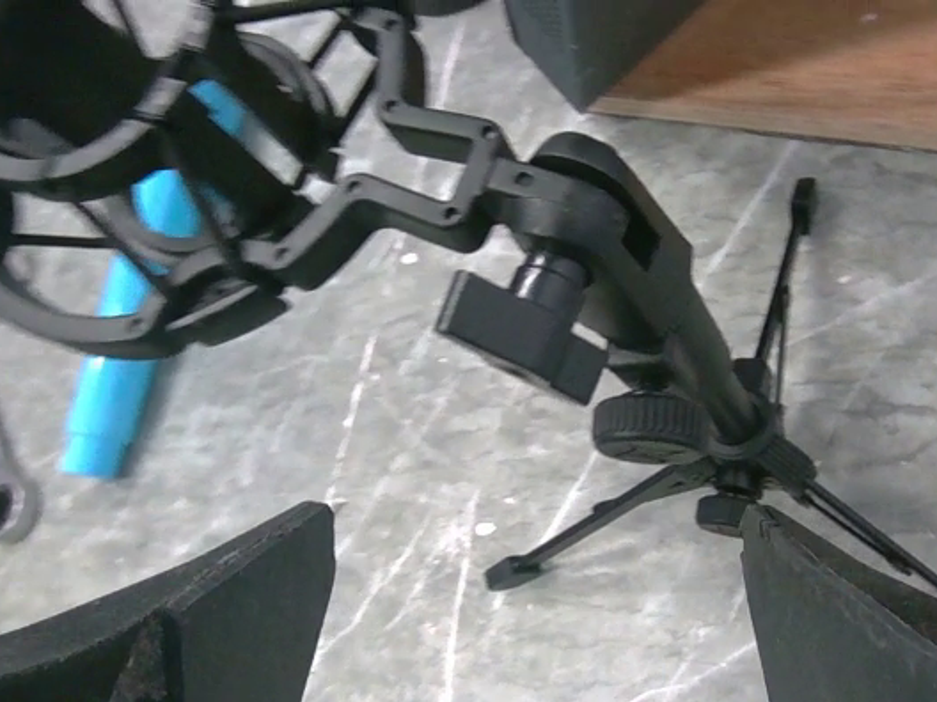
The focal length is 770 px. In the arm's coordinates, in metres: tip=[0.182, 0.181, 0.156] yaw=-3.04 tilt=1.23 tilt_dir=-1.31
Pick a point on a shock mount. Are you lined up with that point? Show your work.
Shock mount: at (54, 133)
Spot straight below the gripper: (718, 594)
Error right in the image ≈ -0.065 m
Error up in the image ≈ 0.064 m
Image right, in the arm's axes = (cos(yaw), sin(yaw)) = (cos(-3.04), sin(-3.04)) = (-0.995, -0.101)
Image up, in the arm's axes = (-sin(yaw), cos(yaw)) = (0.101, -0.995)
Move = error right × image right + error up × image up = -0.065 × (-0.995, -0.101) + 0.064 × (0.101, -0.995) = (0.071, -0.057) m
New position = tip + move = (0.182, 0.181) + (0.071, -0.057) = (0.253, 0.124) m
Distance to move = √(0.071² + (-0.057)²) = 0.091 m
Lined up (within 0.02 m)? 0.091 ≥ 0.02, so no
